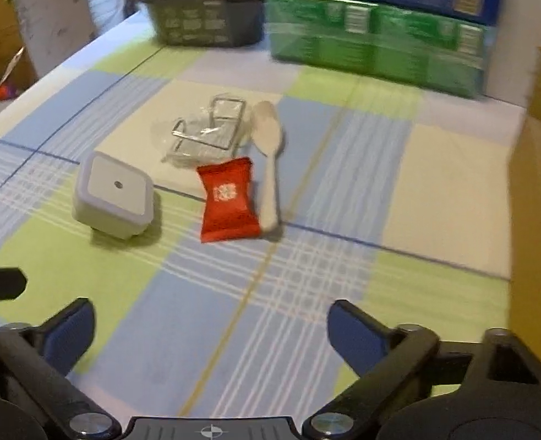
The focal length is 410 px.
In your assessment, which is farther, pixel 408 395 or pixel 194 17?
pixel 194 17

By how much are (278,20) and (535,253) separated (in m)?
0.377

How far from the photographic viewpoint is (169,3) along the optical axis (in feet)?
1.568

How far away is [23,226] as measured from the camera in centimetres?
31.8

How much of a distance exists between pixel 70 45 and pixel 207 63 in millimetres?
945

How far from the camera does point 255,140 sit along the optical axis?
1.256ft

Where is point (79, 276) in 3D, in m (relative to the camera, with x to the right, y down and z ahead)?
(-0.142, 0.044, 0.284)

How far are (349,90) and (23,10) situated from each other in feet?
3.257

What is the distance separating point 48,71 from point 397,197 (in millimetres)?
1152

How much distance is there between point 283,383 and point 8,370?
0.190 metres

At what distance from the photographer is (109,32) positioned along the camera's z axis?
23.71 inches

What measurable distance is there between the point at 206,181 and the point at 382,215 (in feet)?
0.474

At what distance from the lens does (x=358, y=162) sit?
365 millimetres

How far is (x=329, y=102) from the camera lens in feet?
1.421

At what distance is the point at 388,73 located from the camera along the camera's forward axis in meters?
0.452

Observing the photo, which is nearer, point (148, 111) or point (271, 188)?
point (271, 188)

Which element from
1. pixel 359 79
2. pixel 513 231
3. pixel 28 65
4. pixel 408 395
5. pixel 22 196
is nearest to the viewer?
pixel 408 395

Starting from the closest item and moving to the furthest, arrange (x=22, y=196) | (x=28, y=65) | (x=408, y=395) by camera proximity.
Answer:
1. (x=408, y=395)
2. (x=22, y=196)
3. (x=28, y=65)

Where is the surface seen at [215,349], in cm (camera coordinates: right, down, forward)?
(-3.3, 8.1, 24.7)

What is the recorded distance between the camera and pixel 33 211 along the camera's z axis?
1.091ft

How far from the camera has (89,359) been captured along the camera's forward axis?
0.238m

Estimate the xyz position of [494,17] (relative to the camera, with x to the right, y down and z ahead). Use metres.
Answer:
(0.250, -0.210, 0.359)

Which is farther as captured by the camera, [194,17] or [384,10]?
[194,17]
